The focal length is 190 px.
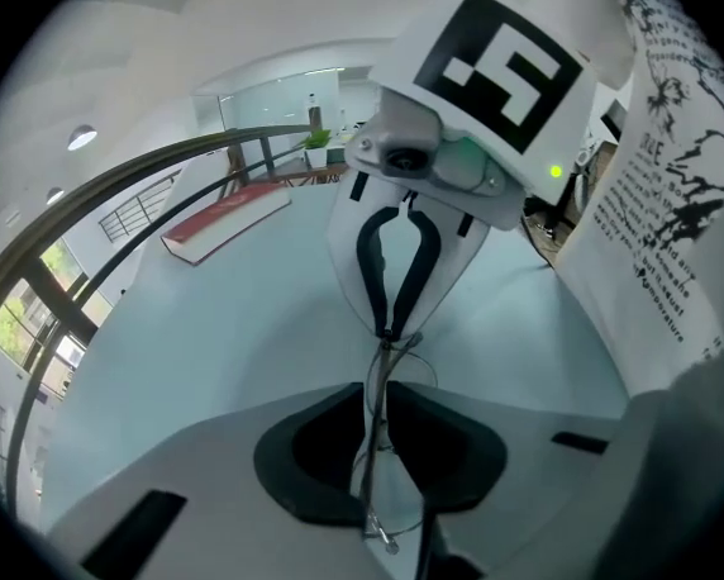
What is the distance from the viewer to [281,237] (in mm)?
326

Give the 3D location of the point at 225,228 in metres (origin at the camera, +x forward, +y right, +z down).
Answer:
(0.328, -0.271, -0.122)

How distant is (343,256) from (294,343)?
4.10 inches

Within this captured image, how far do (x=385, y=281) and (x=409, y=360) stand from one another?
0.102 m

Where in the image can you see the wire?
(377, 481)

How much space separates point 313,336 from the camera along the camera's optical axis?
17.6 cm

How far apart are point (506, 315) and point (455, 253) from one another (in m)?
0.129

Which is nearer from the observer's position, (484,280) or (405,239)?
(484,280)

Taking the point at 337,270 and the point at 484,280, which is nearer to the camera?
the point at 337,270

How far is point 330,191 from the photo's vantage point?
1.670ft

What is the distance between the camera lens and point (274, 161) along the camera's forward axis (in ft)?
4.172

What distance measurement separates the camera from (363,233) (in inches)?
4.35

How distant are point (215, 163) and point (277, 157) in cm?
222.3

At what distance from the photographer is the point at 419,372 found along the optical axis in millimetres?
142

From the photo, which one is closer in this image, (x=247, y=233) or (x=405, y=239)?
(x=405, y=239)

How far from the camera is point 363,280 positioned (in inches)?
4.76

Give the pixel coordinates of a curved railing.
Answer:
[163,166]

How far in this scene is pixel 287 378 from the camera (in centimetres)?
14.7

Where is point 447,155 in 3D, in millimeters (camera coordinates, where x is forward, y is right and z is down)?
(72, 38, -63)
